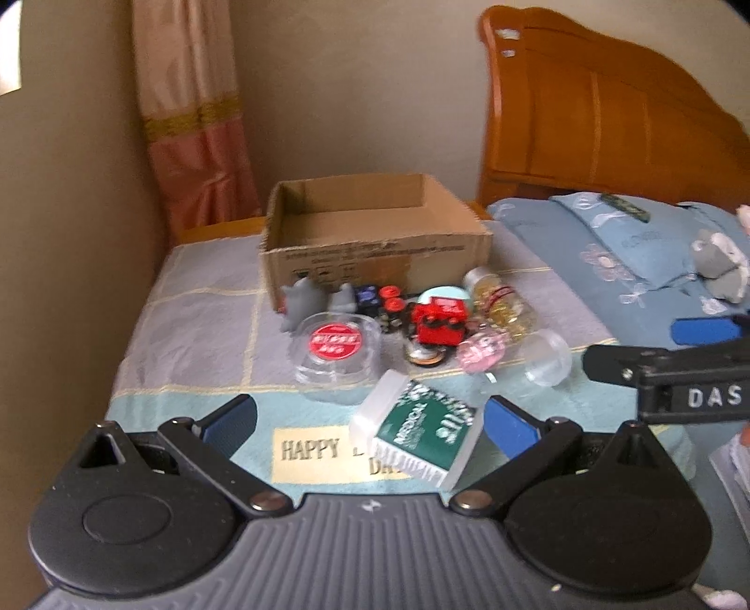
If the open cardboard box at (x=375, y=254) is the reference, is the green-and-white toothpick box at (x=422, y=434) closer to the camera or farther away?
Closer
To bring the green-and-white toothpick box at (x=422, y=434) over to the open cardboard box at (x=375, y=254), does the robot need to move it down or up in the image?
Up
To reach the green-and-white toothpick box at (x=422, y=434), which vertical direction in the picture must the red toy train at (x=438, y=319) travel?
Down
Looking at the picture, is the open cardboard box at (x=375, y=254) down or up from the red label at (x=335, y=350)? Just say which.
Up
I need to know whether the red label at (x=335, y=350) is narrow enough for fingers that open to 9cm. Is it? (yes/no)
Yes
